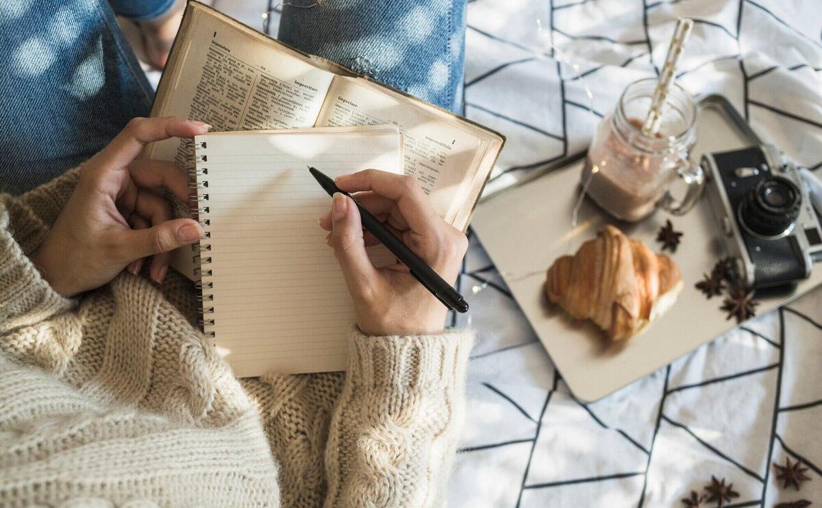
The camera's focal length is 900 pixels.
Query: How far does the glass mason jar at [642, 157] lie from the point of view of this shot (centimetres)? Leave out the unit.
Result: 80.2
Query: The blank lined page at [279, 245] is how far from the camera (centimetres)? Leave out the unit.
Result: 69.1
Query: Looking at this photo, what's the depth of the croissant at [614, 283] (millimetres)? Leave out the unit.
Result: 804
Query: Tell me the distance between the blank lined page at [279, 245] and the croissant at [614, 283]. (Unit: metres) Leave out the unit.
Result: 0.308
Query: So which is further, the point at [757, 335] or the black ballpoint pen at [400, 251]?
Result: point at [757, 335]
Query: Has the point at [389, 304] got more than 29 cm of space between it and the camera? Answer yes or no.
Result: yes
